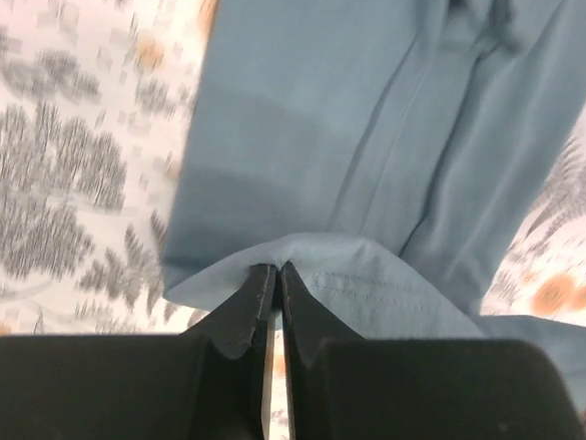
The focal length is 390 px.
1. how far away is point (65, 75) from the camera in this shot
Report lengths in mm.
Approximately 201 mm.
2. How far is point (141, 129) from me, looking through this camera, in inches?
About 8.7 in from the camera.
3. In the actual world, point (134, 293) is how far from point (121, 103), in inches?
Roughly 4.8 in in a straight line.
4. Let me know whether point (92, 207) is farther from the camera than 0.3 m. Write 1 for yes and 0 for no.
0
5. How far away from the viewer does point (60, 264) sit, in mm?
It's about 238 mm away.
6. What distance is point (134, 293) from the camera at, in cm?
Close to 25.9 cm.
